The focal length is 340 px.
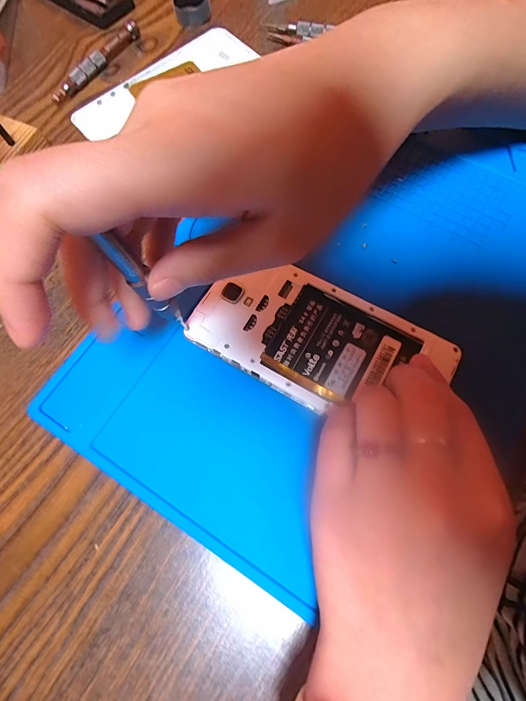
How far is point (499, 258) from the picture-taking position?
0.213 m

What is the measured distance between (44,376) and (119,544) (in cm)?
9.9

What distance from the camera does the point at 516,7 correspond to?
12.6 centimetres

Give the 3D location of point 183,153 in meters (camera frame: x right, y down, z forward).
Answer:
(-0.019, -0.047, 0.082)

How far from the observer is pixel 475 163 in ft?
0.767

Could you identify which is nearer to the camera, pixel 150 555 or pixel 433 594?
pixel 433 594

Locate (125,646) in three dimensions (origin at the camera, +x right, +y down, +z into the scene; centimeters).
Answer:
(-6.2, 13.4, 15.4)

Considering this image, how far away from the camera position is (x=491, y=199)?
0.225 metres

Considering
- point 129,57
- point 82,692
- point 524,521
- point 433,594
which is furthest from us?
point 524,521

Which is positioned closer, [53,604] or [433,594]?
[433,594]

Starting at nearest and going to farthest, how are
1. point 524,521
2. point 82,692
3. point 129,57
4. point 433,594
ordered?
point 433,594
point 82,692
point 129,57
point 524,521

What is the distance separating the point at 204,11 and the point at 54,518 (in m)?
0.387

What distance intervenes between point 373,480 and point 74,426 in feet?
0.502

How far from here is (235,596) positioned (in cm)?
15.9

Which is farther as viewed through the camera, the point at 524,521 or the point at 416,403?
the point at 524,521

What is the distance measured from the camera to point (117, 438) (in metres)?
0.182

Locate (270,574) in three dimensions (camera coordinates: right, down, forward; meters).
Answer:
(0.004, 0.105, 0.161)

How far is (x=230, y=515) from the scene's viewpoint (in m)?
0.172

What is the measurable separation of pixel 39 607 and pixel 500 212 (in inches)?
13.43

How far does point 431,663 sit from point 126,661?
0.421 ft

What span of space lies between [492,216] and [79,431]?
0.929ft

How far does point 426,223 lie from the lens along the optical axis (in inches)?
8.70

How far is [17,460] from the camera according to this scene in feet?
0.595
